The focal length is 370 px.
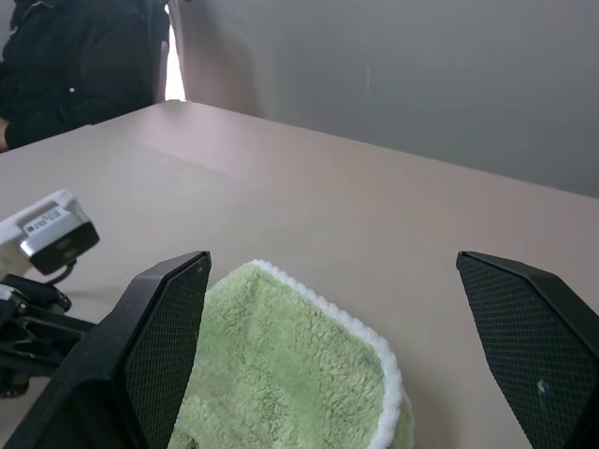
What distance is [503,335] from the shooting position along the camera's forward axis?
0.080 meters

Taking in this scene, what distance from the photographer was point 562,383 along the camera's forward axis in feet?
0.207

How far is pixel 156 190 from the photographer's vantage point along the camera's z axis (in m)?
0.461

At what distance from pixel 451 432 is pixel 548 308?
0.556 feet

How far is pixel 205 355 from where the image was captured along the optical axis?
0.218m

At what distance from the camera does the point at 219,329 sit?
0.737ft

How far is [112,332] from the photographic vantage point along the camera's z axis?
61 millimetres

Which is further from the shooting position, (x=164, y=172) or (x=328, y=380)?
(x=164, y=172)

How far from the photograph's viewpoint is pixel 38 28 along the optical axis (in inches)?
32.84

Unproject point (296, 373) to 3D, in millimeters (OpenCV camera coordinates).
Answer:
(1, 81, 200)

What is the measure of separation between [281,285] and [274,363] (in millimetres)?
45

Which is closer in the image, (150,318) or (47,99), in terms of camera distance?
(150,318)

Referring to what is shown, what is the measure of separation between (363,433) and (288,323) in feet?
0.227

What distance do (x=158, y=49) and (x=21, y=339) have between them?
2.741 ft

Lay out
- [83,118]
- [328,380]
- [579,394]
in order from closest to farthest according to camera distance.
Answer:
[579,394] → [328,380] → [83,118]

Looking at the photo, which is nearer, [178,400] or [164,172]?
[178,400]

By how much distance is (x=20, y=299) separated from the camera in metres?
0.194

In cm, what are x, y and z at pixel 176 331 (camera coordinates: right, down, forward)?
(-2.4, 2.2, 7.6)

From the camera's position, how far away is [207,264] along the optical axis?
0.100 meters

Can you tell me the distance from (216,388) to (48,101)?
0.897 m

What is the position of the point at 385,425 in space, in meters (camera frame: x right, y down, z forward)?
(0.038, 0.084, 0.153)

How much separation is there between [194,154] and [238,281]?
36.8 centimetres

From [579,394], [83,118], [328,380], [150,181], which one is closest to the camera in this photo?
[579,394]
